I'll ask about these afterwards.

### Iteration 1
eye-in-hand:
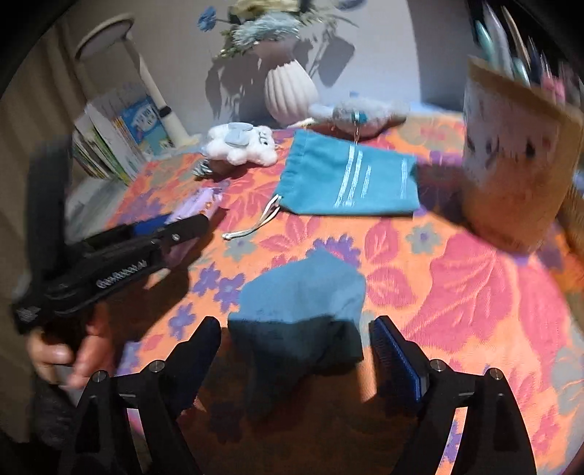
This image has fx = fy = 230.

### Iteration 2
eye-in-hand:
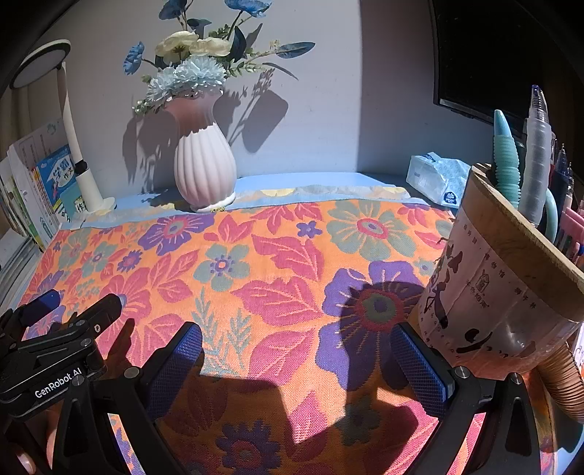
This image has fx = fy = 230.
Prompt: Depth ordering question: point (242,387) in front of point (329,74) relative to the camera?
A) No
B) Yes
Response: B)

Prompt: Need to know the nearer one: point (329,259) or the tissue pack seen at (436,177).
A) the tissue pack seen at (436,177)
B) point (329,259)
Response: B)

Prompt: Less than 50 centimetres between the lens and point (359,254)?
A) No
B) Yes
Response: B)

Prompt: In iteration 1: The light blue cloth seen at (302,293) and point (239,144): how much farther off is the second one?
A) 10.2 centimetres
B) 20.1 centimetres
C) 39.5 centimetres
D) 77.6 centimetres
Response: A)

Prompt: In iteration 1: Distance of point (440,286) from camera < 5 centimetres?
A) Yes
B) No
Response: B)

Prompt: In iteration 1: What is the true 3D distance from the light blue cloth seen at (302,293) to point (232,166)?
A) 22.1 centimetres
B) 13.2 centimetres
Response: A)

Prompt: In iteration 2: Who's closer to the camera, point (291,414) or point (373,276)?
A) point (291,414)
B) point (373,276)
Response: A)

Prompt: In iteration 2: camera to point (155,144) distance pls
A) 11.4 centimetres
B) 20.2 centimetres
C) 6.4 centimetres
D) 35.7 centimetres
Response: D)

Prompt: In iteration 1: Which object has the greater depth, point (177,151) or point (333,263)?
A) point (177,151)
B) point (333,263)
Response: A)

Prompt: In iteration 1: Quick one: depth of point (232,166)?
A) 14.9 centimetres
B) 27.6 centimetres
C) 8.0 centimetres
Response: B)

